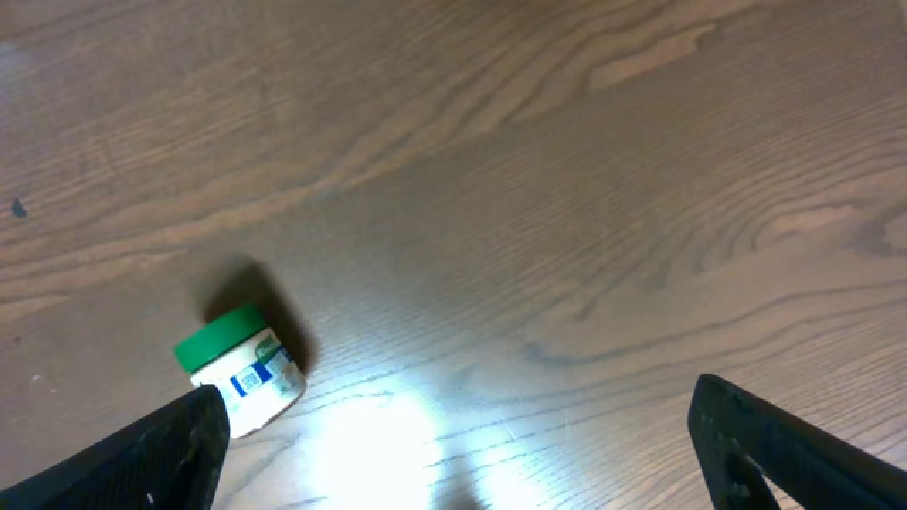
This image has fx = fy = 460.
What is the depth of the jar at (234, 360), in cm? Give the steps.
Physical size ≈ 8.0 cm
Opposite edges: (209, 325), (274, 415)
Size in the image = √((274 - 209)² + (415 - 325)²) = 111 px
Depth = focal length · physical size / size in the image = 460 · 8.0 / 111 = 33.2 cm
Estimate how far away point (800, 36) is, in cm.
39.3
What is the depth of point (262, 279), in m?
0.388
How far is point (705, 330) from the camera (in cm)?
40.5
